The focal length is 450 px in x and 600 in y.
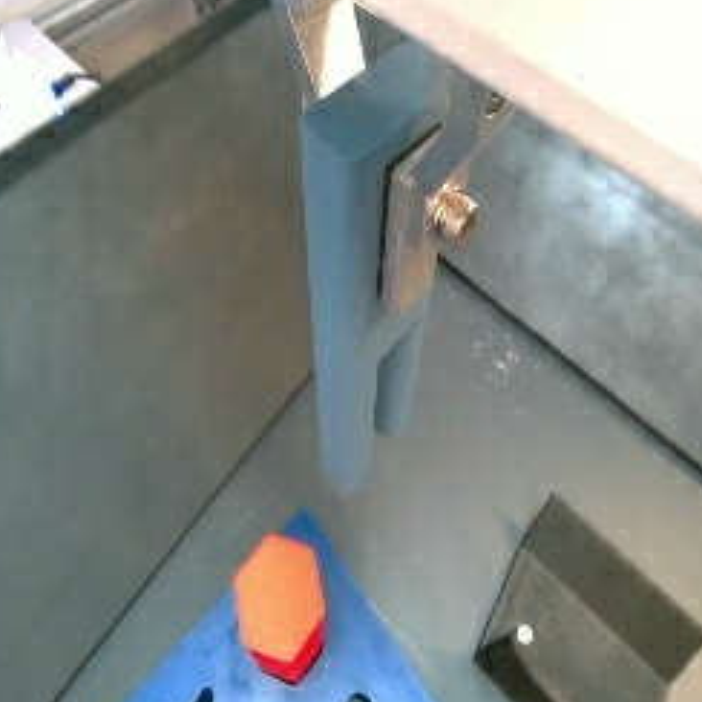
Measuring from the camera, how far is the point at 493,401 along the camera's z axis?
1.369 ft

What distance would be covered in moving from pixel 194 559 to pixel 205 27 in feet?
0.990

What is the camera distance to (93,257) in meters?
0.292

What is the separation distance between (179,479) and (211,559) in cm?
5.3

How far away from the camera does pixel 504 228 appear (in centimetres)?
44.5

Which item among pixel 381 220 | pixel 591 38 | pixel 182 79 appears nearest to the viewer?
pixel 591 38

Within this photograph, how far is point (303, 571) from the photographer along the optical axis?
20.1 centimetres

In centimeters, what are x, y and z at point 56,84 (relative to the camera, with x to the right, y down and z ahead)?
(-30.5, -20.7, 45.7)

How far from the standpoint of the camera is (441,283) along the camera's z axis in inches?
18.44

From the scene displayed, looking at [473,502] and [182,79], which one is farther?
[473,502]

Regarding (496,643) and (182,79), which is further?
(182,79)

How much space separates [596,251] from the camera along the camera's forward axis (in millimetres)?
415

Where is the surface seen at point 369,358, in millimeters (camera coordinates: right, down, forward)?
(7, 2, 176)

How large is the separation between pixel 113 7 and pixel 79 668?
717 mm

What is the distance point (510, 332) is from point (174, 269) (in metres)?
0.315

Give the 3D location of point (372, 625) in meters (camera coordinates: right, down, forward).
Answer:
(0.014, 0.131, 0.286)

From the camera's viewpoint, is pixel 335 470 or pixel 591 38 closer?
pixel 591 38

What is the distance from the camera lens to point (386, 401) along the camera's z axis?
220mm

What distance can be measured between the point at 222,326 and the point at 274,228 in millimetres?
76

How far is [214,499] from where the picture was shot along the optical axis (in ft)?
1.182

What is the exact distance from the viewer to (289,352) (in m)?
0.390

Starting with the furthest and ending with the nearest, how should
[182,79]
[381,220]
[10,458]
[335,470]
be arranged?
[182,79], [10,458], [335,470], [381,220]

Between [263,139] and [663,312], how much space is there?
36.5 cm
